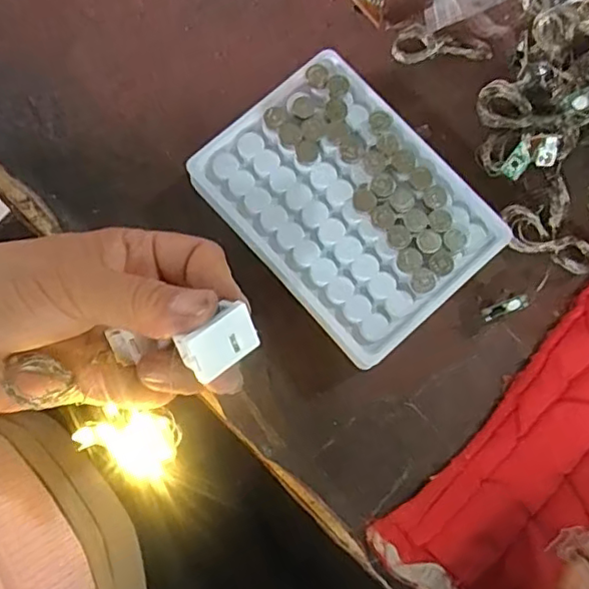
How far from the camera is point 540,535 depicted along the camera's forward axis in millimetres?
279

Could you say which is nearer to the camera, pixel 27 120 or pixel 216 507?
pixel 27 120

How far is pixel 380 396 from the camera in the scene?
0.293m

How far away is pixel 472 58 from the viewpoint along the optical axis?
32.0cm

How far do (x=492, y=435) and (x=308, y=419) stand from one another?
0.088m

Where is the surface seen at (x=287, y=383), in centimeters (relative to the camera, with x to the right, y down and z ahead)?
(-0.3, 4.4, 29.6)

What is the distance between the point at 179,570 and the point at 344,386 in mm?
159

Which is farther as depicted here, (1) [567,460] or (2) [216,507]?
(2) [216,507]

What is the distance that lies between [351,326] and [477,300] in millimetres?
72

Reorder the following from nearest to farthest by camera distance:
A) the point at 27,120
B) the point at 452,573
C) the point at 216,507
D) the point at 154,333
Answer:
the point at 154,333 < the point at 452,573 < the point at 27,120 < the point at 216,507

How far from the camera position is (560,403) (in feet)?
0.936

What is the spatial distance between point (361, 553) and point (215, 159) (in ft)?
0.653

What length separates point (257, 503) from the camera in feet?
1.227

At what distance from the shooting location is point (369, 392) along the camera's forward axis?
0.293 metres

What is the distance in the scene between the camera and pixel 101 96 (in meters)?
0.322

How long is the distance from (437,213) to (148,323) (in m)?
0.145

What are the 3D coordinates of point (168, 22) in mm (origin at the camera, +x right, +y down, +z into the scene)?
(-70, -151, 332)

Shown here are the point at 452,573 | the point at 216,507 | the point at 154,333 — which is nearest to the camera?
the point at 154,333

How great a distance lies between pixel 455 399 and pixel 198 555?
183 millimetres

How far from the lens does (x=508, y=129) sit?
1.008 ft

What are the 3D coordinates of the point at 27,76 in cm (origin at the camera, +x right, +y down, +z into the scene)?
(-14.5, -11.8, 32.4)

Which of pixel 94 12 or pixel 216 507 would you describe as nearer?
pixel 94 12

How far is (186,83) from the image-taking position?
32.5cm
